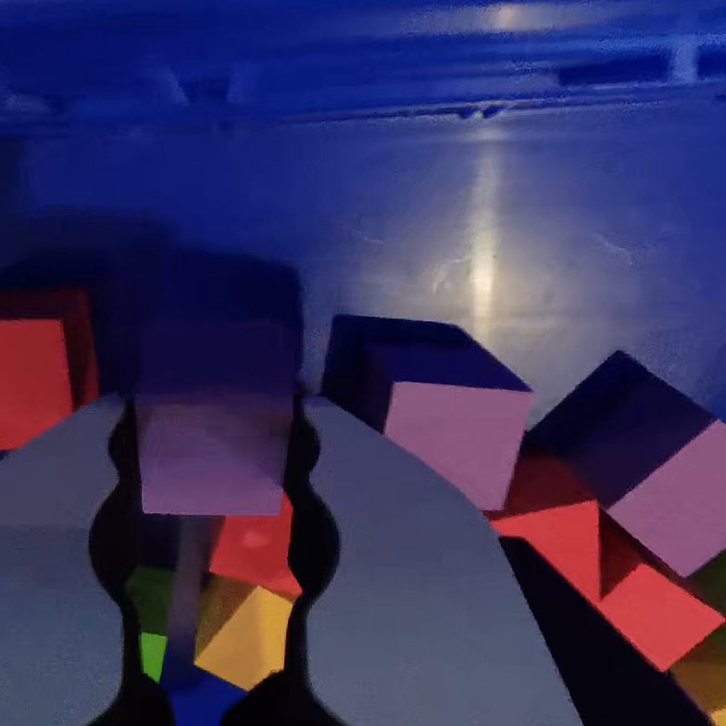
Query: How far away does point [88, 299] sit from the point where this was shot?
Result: roughly 5.7 inches
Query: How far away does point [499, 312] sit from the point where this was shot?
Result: roughly 6.5 inches
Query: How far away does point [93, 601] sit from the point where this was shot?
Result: roughly 3.0 inches
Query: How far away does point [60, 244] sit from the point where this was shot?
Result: roughly 5.7 inches
